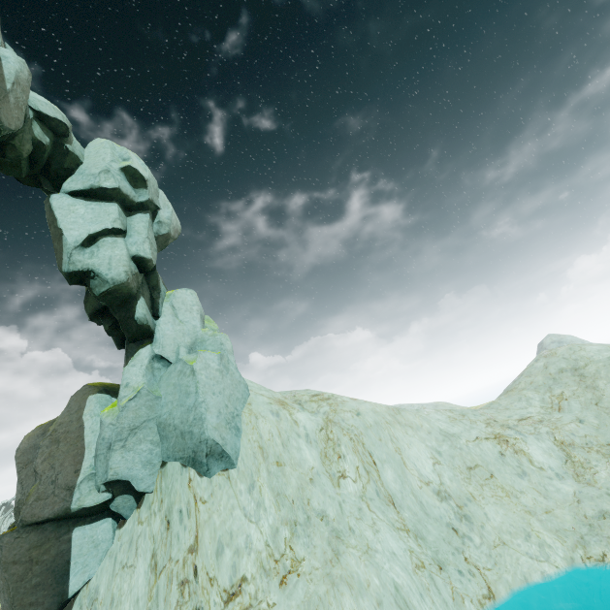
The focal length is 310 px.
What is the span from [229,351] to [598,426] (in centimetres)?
2061

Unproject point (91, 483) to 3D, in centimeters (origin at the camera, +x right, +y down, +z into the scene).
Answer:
(-1048, 876, 1513)

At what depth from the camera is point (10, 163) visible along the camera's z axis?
47.8 feet

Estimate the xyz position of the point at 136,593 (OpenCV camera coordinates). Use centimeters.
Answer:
(-727, 1239, 1326)

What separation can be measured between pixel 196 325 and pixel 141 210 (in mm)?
7694

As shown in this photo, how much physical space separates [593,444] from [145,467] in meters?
22.3

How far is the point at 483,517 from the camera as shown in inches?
552

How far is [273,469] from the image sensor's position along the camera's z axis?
51.1 ft

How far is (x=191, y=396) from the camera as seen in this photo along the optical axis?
16062 millimetres

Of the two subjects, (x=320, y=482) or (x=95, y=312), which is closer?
(x=320, y=482)

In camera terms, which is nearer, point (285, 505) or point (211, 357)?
point (285, 505)

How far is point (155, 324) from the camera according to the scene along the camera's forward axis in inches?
734

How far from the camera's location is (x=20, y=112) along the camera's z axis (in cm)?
1214

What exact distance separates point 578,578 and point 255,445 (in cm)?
1393

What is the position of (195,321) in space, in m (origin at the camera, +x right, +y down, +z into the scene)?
(-7.23, 1.10, 20.36)

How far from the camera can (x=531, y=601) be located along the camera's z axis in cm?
1147

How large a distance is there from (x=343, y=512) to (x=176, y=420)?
9.29 m

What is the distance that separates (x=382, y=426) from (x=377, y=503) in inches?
162

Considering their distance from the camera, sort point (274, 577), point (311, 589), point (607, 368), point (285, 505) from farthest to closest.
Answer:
point (607, 368), point (285, 505), point (274, 577), point (311, 589)

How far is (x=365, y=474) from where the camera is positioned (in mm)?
15309

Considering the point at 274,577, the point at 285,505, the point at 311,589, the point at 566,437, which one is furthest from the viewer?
the point at 566,437

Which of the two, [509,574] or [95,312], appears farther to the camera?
[95,312]

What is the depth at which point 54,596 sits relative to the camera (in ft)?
45.2
